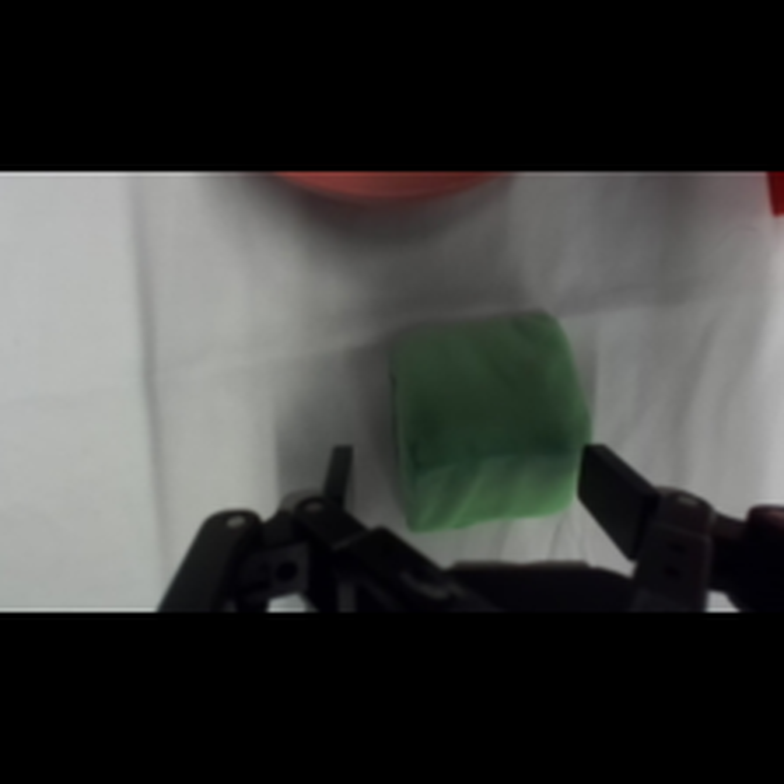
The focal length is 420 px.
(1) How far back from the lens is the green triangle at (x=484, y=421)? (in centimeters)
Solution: 16.5 centimeters
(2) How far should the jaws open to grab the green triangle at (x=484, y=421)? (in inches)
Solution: 3.0 inches
